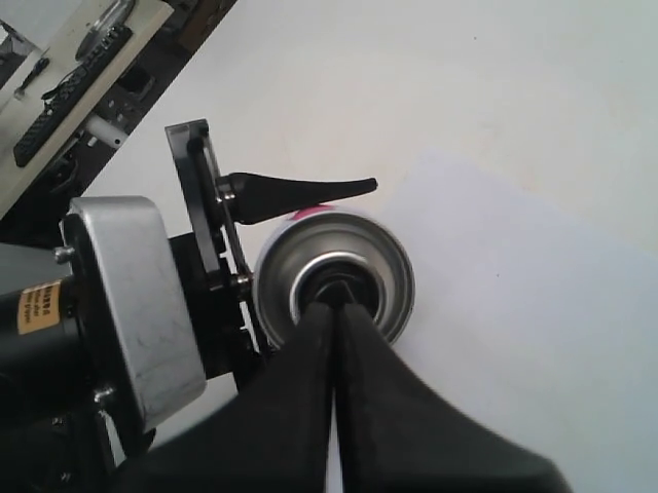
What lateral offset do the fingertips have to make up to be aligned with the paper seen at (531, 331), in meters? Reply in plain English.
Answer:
The lateral shift required before the jaws line up with the paper seen at (531, 331) is 0.111 m to the right.
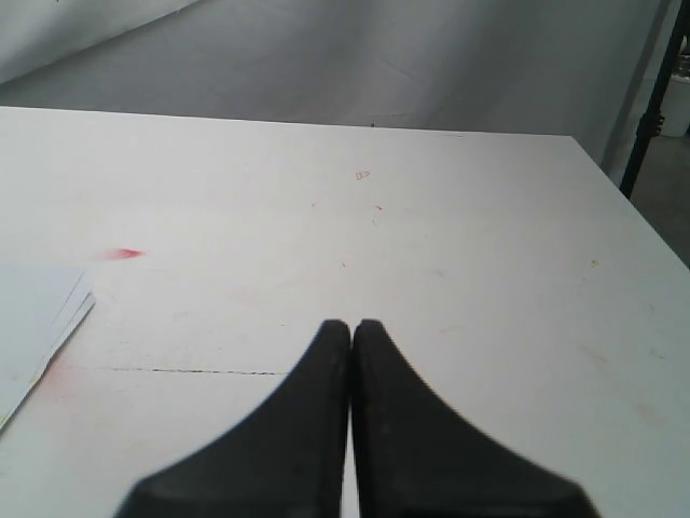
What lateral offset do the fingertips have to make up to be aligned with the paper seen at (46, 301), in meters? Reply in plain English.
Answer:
The lateral shift required before the jaws line up with the paper seen at (46, 301) is 0.207 m to the left.
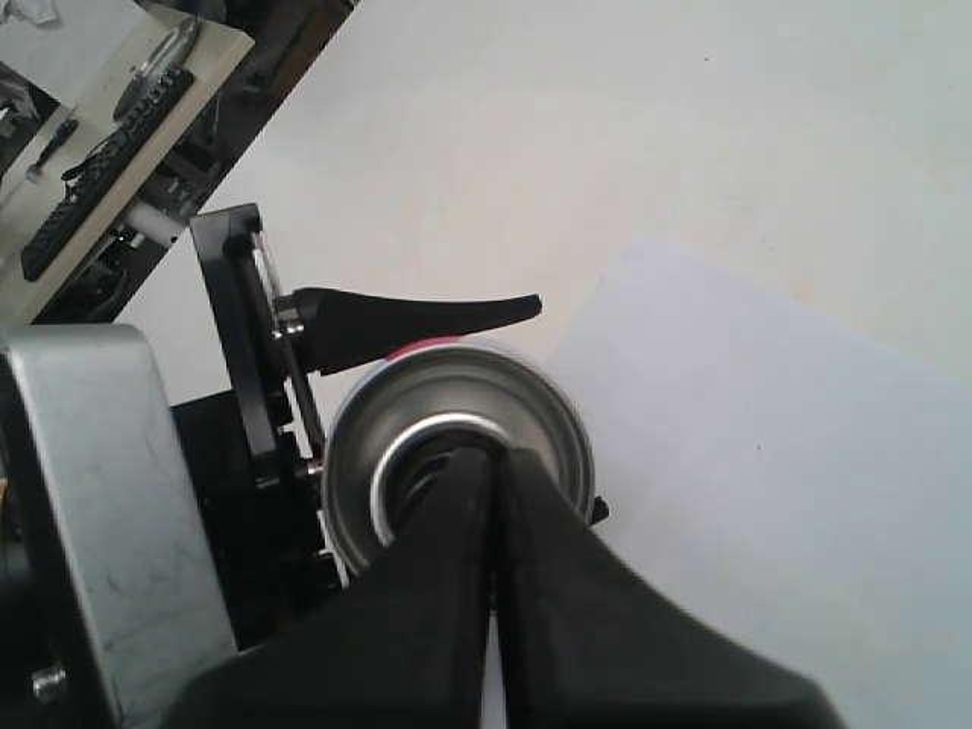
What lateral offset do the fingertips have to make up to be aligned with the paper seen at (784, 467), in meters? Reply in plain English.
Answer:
The lateral shift required before the jaws line up with the paper seen at (784, 467) is 0.104 m to the right.
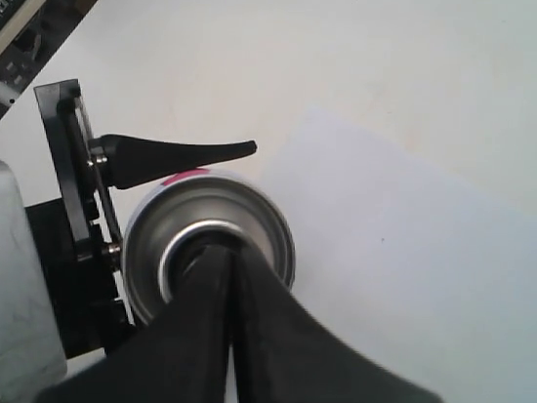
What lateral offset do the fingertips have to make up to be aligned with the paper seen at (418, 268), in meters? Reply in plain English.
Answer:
The lateral shift required before the jaws line up with the paper seen at (418, 268) is 0.104 m to the right.
